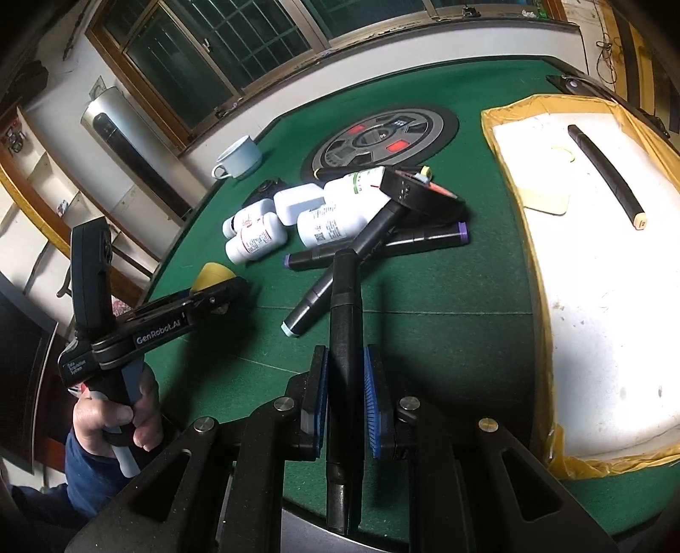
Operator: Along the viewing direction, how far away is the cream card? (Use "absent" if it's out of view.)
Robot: 128 millimetres
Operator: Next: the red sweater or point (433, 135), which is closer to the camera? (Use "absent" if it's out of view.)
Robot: absent
